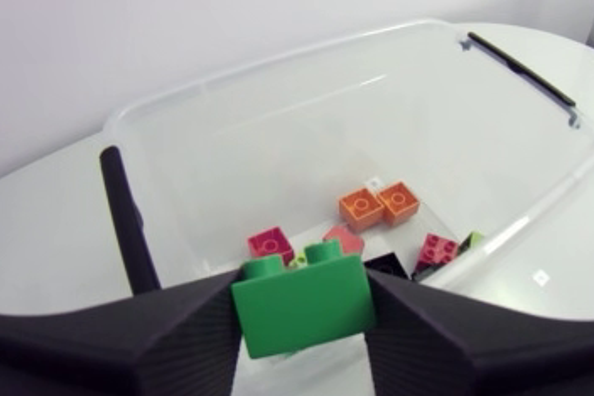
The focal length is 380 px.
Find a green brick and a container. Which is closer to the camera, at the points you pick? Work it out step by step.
Green brick: at (304, 299), depth ≈ 8.4 cm
Container: at (284, 122), depth ≈ 28.0 cm
Comparison: 8.4 < 28.0
Answer: green brick
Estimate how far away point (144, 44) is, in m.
0.453
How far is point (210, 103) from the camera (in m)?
0.241
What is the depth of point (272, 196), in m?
0.318
